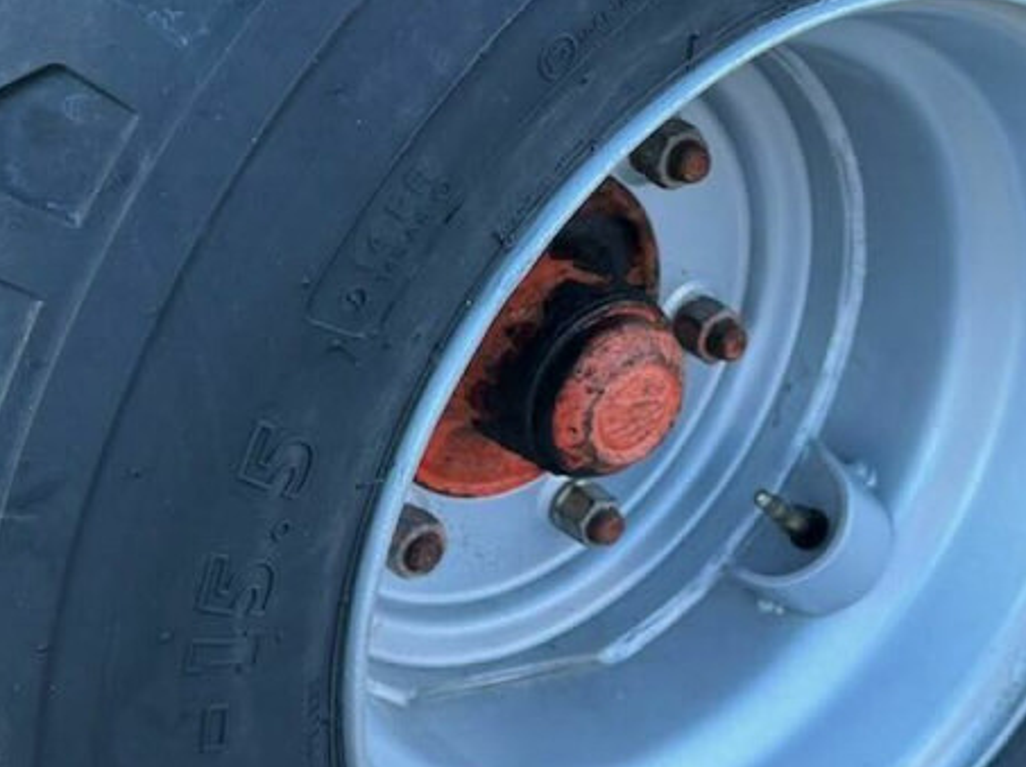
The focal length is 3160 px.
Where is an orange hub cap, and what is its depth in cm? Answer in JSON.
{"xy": [565, 365], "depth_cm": 160.7}
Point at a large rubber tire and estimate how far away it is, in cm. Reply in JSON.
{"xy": [293, 102], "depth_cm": 131.3}
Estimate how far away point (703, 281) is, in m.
1.832
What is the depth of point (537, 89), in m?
1.379
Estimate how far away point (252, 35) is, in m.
1.303
